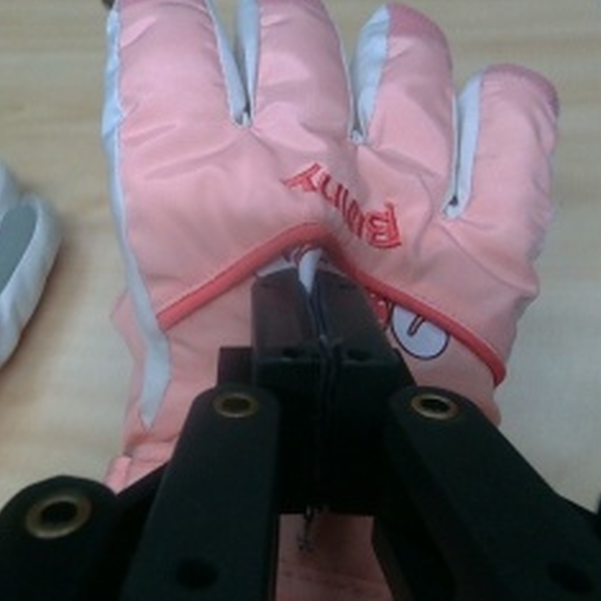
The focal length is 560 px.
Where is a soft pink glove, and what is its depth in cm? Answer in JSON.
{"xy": [282, 152], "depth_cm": 11.9}
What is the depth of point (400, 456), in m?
0.067
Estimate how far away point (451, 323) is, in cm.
11.8
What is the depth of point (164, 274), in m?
0.118
